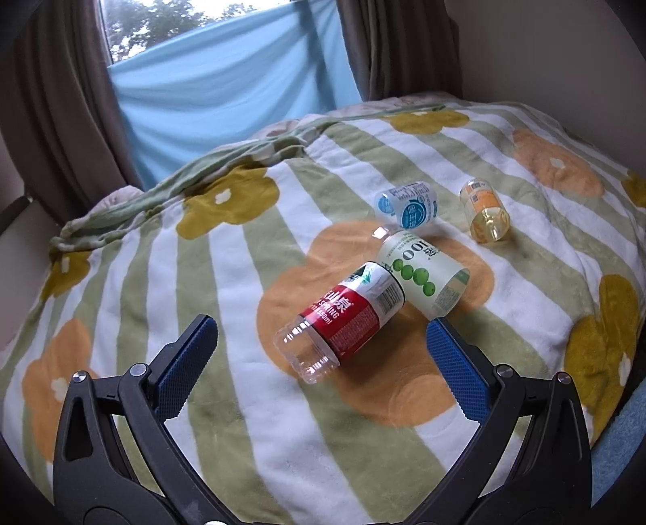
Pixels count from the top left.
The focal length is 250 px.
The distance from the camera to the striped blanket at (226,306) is 0.31 m.
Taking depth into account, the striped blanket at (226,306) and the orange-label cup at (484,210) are 0.36 m apart.
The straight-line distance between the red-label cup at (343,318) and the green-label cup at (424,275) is 0.08 m.
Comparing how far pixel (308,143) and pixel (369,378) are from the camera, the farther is pixel (308,143).
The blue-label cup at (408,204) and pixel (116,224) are 0.72 m apart.
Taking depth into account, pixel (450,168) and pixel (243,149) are 0.50 m apart.
